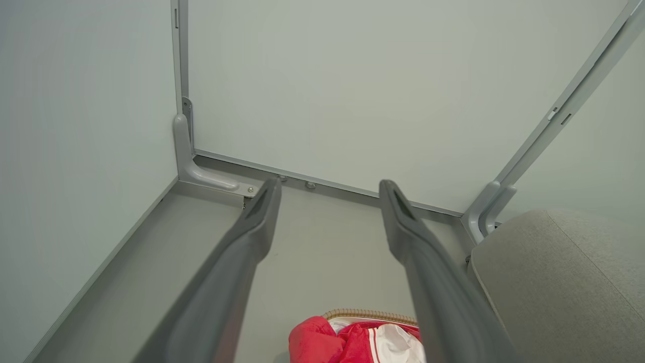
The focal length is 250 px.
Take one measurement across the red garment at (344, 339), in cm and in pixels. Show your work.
True size ≈ 14.1 cm
Edges: (288, 339), (376, 339)
Size in pixels = 376 − 288 = 88 px
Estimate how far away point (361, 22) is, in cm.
53.3
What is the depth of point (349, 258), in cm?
63.3
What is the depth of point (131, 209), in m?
0.486
